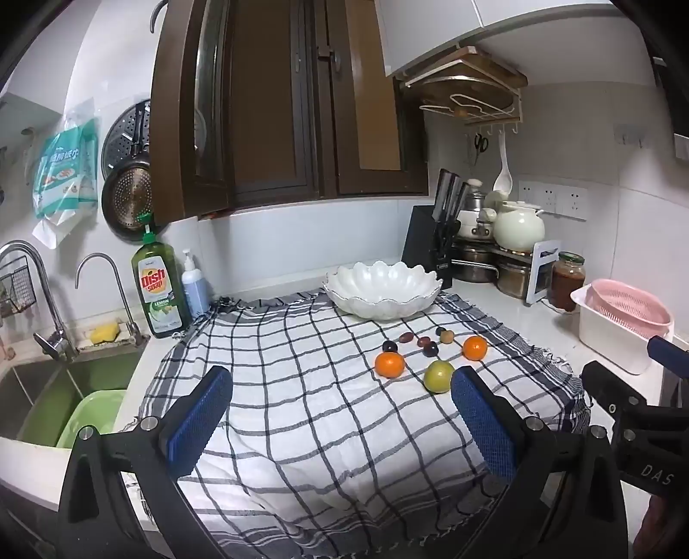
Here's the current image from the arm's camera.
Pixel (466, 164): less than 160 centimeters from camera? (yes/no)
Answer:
yes
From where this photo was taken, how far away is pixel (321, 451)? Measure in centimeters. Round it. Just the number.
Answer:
27
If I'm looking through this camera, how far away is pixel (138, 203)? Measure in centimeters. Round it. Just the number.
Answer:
48
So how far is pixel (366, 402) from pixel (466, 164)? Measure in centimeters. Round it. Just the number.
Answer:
88
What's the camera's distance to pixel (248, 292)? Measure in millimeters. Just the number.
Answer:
693
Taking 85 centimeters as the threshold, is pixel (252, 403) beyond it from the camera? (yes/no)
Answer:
no
